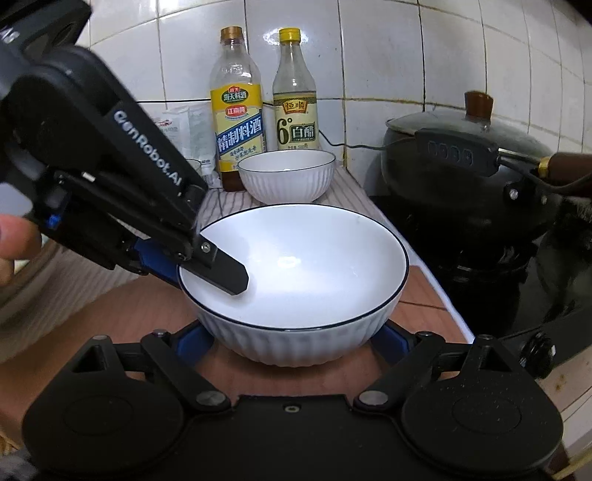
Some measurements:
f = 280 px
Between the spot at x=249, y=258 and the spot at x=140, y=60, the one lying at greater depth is the spot at x=140, y=60.
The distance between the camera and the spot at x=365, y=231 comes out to 15.8 cm.
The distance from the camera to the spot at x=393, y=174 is 30.5 cm.
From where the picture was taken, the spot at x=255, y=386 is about 14.0 cm away.
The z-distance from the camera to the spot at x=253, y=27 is 32.7 cm.
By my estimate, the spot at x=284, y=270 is 17.7 cm from the camera.
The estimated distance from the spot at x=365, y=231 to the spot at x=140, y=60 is 47.9 cm.
